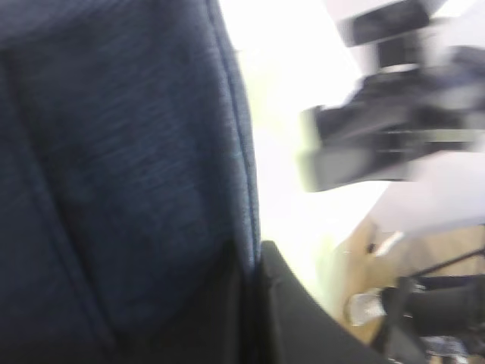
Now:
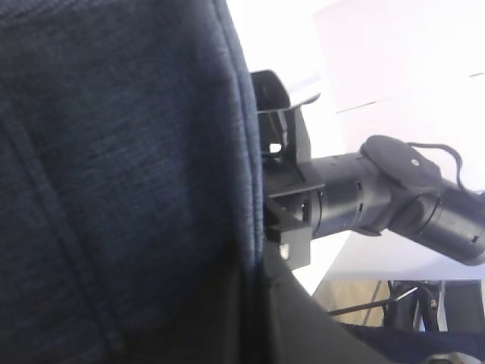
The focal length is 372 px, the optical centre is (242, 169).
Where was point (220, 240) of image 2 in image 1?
moved
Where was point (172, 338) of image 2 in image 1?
on the gripper
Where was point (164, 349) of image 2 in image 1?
on the gripper
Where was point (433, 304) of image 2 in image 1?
out of view
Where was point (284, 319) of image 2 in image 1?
on the gripper
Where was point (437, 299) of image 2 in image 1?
out of view
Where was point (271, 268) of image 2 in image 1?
on the gripper
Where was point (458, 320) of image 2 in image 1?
out of view
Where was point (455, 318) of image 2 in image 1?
out of view
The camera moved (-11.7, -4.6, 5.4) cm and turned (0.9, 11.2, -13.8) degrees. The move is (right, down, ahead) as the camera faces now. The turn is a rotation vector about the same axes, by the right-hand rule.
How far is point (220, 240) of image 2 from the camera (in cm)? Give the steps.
Match in image 1: it moved, so can't triangulate
Depth ≈ 10.3 cm
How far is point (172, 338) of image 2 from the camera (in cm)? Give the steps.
Match in image 1: it moves with the camera, so can't triangulate
Depth ≈ 6.8 cm
